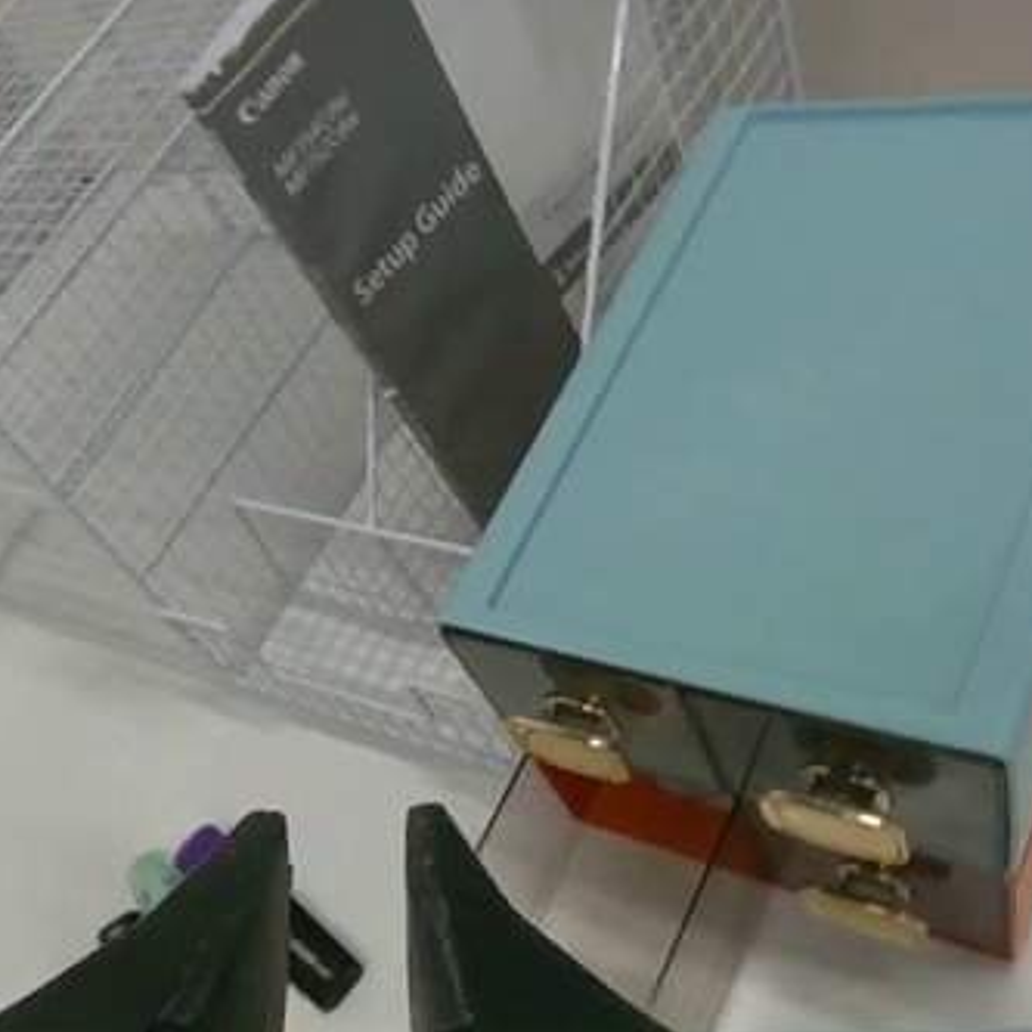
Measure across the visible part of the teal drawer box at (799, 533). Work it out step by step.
Physical size ≈ 24.1 cm
Edge pixels: (713, 793), (945, 99)
Size in pixels = √((945 − 713)² + (793 − 99)²) = 732 px
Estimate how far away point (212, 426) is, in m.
0.72
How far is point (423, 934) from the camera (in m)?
0.10
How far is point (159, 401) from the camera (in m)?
0.75
